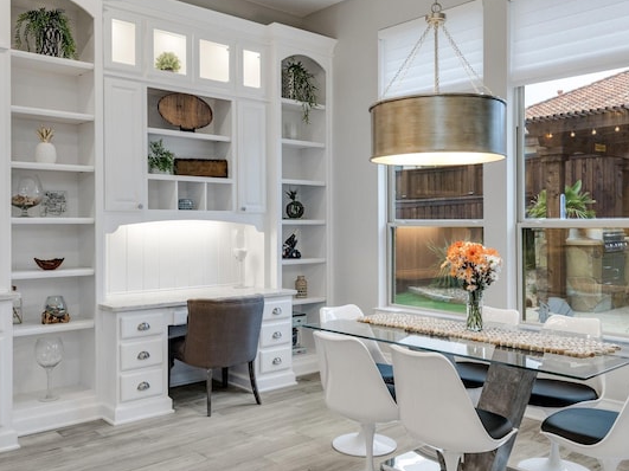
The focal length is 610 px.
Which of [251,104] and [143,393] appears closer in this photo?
[143,393]

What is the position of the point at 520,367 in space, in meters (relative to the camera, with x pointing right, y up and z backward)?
(0.83, -0.53, -2.49)

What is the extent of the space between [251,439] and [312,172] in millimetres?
2767

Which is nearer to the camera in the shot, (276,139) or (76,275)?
(76,275)

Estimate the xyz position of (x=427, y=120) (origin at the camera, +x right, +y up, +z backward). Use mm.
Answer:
(493, 506, -2695)

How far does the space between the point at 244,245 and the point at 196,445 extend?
6.79ft

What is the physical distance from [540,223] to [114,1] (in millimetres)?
3414

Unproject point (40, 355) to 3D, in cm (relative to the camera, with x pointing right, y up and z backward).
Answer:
(-181, -79, -405)

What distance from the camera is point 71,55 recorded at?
168 inches

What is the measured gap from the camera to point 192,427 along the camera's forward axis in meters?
4.07

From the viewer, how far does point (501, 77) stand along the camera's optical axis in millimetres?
4490

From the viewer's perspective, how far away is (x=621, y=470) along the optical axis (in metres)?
3.36

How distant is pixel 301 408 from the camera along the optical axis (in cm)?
448

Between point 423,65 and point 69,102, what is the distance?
2790 millimetres

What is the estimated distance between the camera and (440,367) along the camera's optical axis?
2431 millimetres

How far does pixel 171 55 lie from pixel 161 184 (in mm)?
998

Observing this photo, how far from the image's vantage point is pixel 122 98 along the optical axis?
441 centimetres

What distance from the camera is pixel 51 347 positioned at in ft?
13.4

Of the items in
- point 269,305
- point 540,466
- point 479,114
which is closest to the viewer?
point 479,114

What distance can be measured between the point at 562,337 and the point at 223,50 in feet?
11.5

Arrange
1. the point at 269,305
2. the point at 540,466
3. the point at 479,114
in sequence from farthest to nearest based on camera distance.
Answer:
the point at 269,305, the point at 540,466, the point at 479,114

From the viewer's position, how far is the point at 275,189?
208 inches
